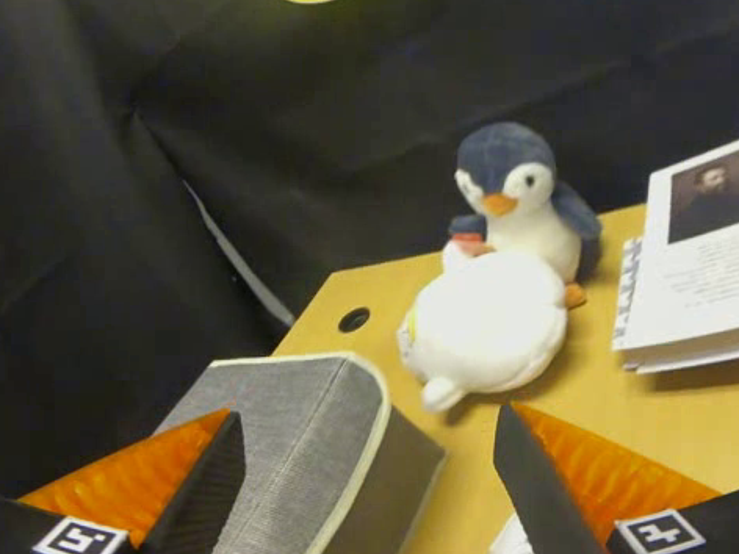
Input: Can you tell me whether the white plush toy at (484, 326) or the grey fabric storage box at (309, 489) is closer to the camera?
Output: the grey fabric storage box
Input: How far is point (583, 396) from where the picture was taken?
Output: ~41.8 cm
Input: I want to know how far point (639, 500) is from the camera.
Output: ~9.4 cm
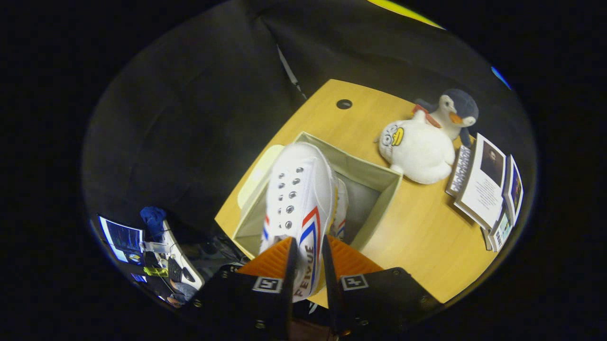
Input: Can you tell me whether the wooden worktop at (418, 232) or point (383, 91) is closer to the camera?
Output: the wooden worktop at (418, 232)
Input: How far is point (177, 203) from where the picture was taken?
Output: ~71.0 cm
Input: I want to know how far point (229, 203) is from the camera.
Output: ~50.0 cm
